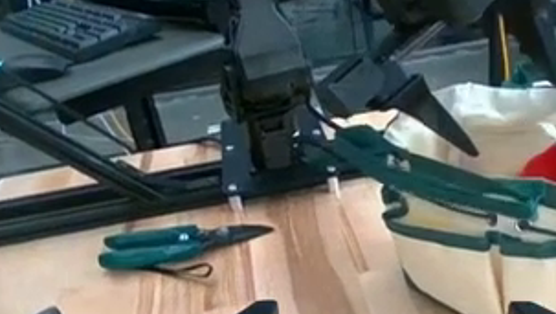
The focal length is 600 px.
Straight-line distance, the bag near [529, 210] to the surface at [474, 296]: 9.9 cm.
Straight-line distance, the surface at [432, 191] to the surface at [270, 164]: 31.7 cm.
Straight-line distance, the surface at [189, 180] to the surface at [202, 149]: 10.4 cm.
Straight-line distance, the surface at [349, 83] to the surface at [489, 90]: 15.4 cm.
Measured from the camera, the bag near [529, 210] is 31.5 cm away.
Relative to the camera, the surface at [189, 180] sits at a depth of 69.3 cm.
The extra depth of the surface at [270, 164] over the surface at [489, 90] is 21.6 cm.
